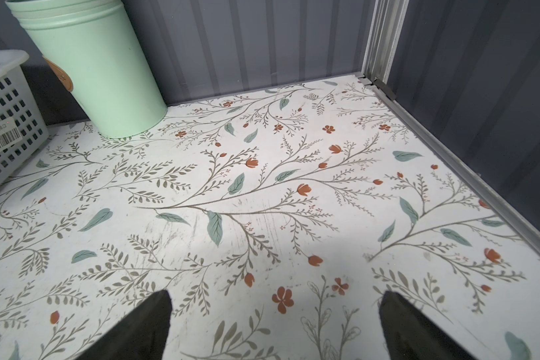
Input: Tool tip moves 30 centimetres along its heading. Still short of the green pencil cup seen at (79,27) afterwards? (Y/N)
Output: N
Input: How far in the gripper's pointing direction does the white perforated plastic basket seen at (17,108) lie beyond the fingertips? No need to be exact.
Output: 23 centimetres
Input: From the jaws, how far left or right is the green pencil cup? No need to be exact.
Output: 22 centimetres left
